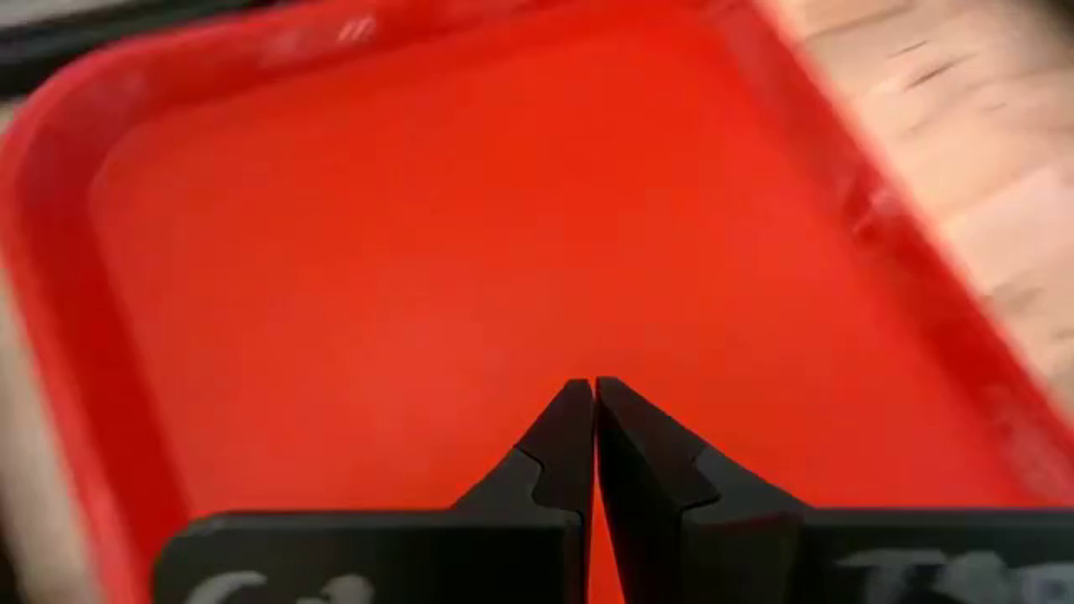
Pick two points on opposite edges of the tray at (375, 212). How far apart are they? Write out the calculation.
True span ≈ 35.8 cm
Edges: (25, 324), (918, 228)
Apparent span = √((918 - 25)² + (324 - 228)²) = 898 px
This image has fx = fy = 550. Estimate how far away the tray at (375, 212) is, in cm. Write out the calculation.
Depth = focal length × true span / apparent span = 550 × 35.8 / 898 = 21.9 cm
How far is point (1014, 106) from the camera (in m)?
0.331
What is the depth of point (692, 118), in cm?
28.0
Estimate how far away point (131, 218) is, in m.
0.214
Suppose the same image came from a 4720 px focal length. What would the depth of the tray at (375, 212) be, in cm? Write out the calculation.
Depth = focal length × true span / apparent span = 4720 × 35.8 / 898 = 188.2 cm
